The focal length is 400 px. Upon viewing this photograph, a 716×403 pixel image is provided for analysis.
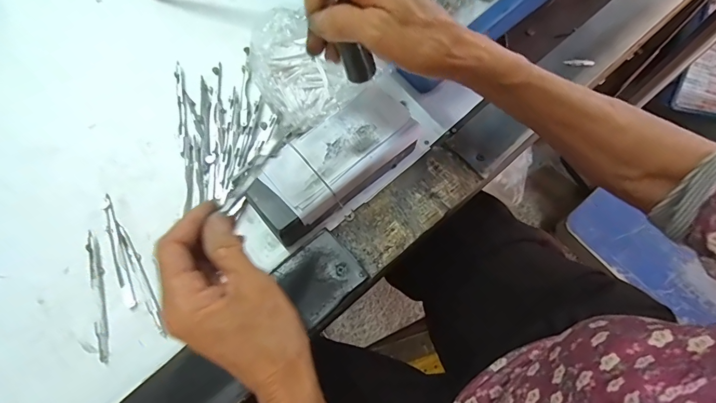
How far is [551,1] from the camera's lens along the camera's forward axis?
1.529ft

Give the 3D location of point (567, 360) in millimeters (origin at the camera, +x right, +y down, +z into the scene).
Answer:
(147, 111, 284)

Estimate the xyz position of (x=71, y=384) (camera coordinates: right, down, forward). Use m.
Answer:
(-0.220, 0.140, 0.310)

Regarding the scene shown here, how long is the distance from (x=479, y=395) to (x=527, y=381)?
46mm

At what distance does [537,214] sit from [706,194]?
866 mm

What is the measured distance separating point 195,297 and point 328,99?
0.240 m

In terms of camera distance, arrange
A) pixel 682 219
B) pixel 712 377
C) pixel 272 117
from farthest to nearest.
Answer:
pixel 272 117, pixel 682 219, pixel 712 377

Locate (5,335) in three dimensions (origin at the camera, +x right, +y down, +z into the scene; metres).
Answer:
(-0.276, 0.105, 0.317)

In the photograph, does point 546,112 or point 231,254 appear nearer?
point 231,254

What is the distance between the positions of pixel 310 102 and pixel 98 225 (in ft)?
0.719

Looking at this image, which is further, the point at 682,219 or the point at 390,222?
the point at 390,222

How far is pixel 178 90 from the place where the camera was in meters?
0.409

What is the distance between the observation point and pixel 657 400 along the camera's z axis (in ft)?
0.705

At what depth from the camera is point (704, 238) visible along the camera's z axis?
0.256m

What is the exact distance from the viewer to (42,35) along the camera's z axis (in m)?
0.453

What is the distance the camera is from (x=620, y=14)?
457 millimetres

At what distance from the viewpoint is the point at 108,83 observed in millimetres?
428

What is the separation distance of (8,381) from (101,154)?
202mm

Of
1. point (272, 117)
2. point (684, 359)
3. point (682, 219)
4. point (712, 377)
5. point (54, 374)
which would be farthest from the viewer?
point (272, 117)

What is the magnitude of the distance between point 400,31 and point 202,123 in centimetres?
23.5

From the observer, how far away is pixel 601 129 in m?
0.273

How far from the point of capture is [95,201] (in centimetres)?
37.1
